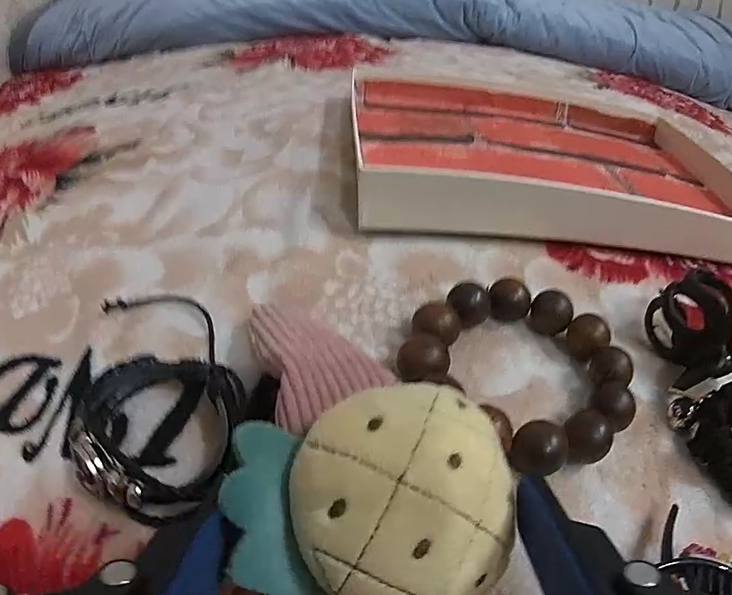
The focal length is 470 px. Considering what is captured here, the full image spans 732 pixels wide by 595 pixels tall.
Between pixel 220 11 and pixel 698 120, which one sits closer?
pixel 698 120

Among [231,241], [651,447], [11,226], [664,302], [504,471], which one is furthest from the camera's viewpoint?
[11,226]

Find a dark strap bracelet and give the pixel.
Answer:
(150,426)

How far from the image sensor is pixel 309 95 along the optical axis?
0.431 meters

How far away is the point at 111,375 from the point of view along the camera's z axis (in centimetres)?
16.3

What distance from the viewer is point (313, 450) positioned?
10.4cm

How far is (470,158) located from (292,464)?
0.273m

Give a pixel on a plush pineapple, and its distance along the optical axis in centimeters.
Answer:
(402,509), 9.2 centimeters

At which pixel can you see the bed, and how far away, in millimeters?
(150,242), 239 millimeters

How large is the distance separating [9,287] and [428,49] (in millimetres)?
667

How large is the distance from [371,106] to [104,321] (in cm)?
30.7

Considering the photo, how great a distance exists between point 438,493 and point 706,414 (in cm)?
12.9

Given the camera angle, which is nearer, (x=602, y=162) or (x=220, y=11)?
(x=602, y=162)

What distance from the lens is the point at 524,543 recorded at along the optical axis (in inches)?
3.75

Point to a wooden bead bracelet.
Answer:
(531, 372)

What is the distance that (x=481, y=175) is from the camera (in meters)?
0.220

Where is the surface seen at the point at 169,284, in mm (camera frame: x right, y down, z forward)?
(-94, -8, 212)

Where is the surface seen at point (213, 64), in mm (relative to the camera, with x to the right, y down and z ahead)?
(-220, -346, 605)

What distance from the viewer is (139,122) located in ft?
1.324

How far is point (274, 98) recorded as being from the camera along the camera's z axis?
434 millimetres

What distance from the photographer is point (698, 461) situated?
5.65 inches
